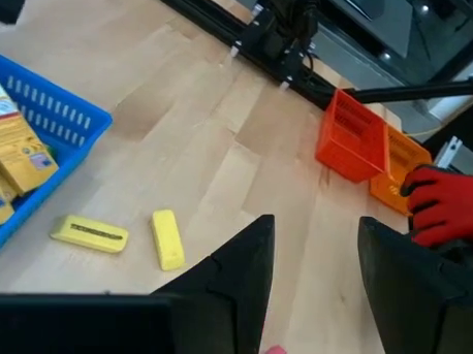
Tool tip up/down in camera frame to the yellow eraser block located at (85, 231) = down
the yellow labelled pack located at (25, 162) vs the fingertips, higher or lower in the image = higher
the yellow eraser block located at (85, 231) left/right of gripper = left
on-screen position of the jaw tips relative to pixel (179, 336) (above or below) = above
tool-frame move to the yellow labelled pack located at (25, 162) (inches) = left: 9.0, down: 1.3, forward: 6.6
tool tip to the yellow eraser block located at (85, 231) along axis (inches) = 6.2
